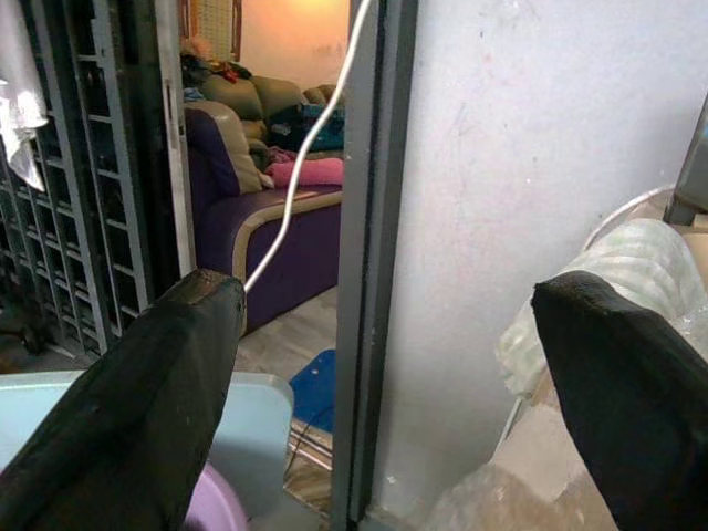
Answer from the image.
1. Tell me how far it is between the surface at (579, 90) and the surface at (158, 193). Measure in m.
Approximately 1.000 m.
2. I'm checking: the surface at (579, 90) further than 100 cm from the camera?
Nope.
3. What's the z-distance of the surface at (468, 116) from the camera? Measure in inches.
Approximately 24.6 in.
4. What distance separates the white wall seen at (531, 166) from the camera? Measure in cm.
Approximately 59.8 cm.
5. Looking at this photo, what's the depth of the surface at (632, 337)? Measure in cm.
Approximately 7.1 cm.
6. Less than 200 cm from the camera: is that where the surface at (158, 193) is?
Yep.
